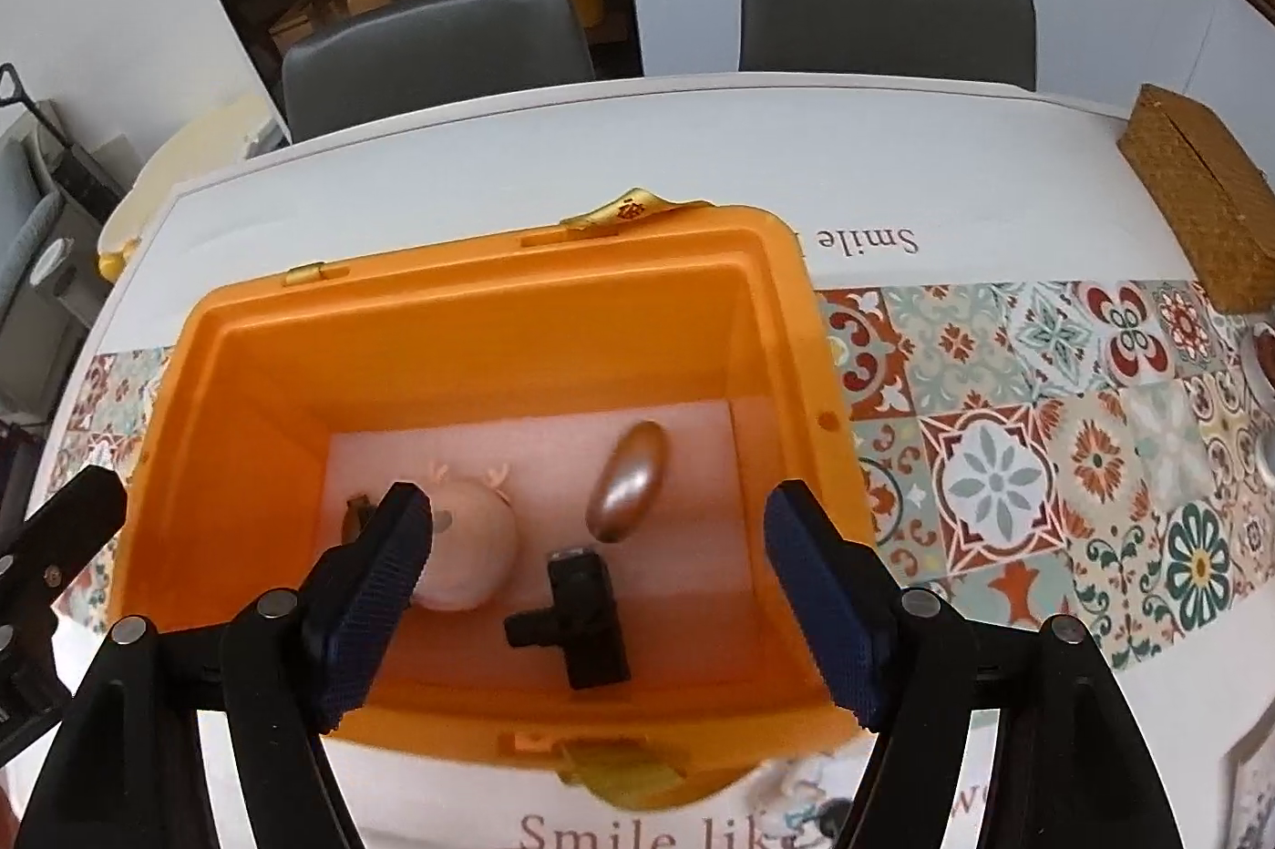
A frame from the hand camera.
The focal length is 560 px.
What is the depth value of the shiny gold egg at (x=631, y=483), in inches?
approx. 10.1 inches
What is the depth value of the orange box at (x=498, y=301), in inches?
approx. 9.3 inches
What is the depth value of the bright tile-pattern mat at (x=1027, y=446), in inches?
approx. 10.9 inches
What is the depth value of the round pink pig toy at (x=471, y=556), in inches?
approx. 10.1 inches
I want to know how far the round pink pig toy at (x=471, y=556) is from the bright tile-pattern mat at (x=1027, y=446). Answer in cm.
approx. 33.7 centimeters
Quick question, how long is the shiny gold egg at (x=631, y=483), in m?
approx. 0.065 meters
